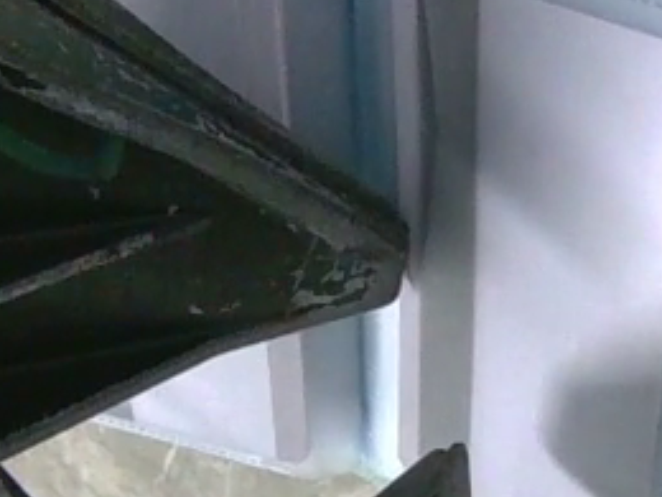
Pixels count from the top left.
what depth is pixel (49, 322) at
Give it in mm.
approx. 150 mm
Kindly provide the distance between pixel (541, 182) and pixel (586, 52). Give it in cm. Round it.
approx. 2 cm
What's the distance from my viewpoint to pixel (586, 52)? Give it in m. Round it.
approx. 0.13 m
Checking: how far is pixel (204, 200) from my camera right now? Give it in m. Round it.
approx. 0.15 m
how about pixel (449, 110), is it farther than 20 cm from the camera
no
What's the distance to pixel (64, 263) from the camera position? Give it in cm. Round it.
approx. 14 cm
